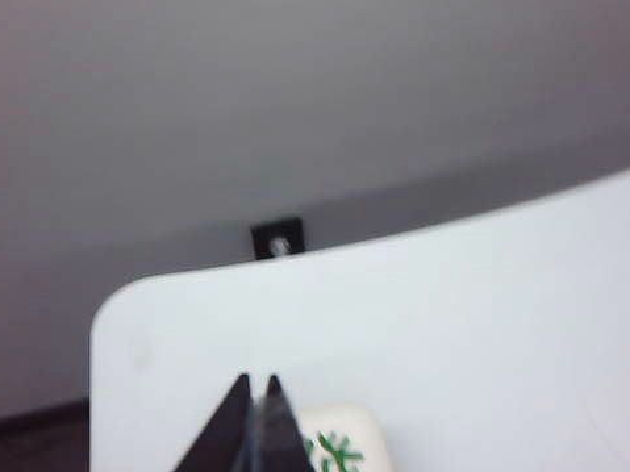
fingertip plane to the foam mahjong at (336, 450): 162 mm
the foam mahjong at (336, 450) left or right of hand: right
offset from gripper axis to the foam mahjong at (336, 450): 21 mm right; 243 mm down
